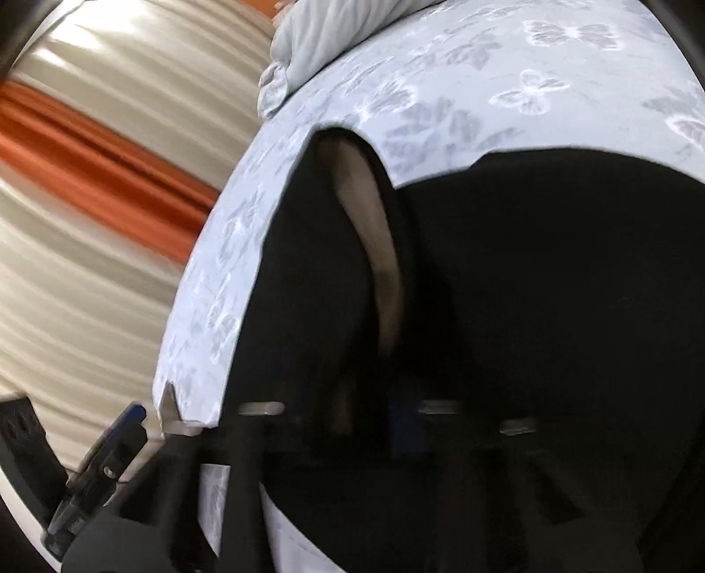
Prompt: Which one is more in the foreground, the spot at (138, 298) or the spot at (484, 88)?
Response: the spot at (484, 88)

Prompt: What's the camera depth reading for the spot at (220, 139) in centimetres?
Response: 122 cm

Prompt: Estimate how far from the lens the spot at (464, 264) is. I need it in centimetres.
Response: 12 cm

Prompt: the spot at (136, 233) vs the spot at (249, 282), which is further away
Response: the spot at (136, 233)

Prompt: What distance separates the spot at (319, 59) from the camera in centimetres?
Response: 56 cm

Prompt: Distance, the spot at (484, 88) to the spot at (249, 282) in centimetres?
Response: 31 cm

